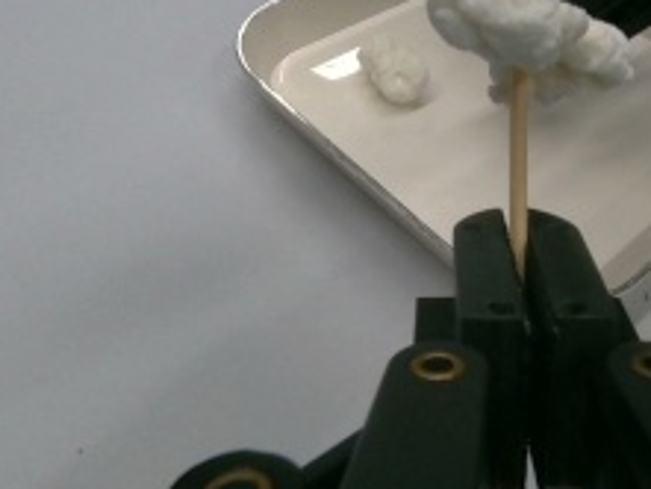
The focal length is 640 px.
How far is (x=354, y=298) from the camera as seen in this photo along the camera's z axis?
170 mm

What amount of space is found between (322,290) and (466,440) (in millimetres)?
114

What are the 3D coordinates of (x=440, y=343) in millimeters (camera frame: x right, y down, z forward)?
(14, 12, 75)

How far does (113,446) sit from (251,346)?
36mm

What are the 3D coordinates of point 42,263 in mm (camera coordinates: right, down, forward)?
(-72, 5, 182)

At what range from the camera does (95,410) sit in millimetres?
156

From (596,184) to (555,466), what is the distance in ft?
0.434

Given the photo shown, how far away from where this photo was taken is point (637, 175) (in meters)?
0.188

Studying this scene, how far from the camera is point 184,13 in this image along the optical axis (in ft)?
0.821

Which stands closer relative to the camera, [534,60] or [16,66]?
[534,60]

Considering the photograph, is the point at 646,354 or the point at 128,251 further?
the point at 128,251

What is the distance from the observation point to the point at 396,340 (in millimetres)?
161

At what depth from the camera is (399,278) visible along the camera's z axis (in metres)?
0.173

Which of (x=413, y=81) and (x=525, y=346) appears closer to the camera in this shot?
(x=525, y=346)

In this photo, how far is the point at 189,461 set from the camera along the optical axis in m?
0.148

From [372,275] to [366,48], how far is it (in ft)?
0.270

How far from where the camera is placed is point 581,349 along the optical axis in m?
0.072
